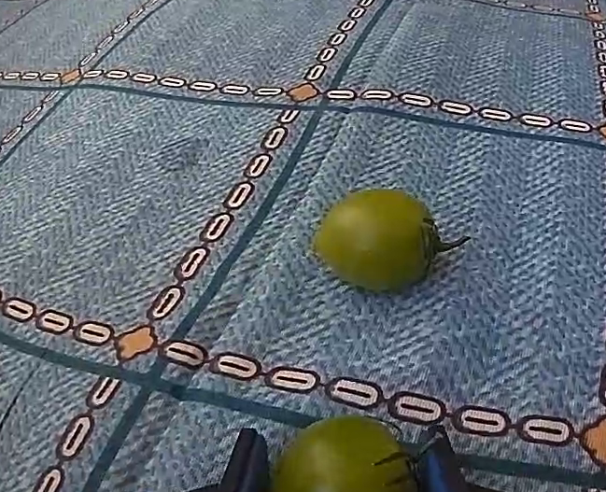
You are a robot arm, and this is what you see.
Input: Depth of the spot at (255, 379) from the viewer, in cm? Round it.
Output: Roughly 14 centimetres.
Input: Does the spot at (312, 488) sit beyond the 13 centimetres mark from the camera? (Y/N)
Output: N
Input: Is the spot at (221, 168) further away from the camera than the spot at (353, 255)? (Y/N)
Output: Y
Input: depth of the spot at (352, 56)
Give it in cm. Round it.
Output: It's about 25 centimetres away.
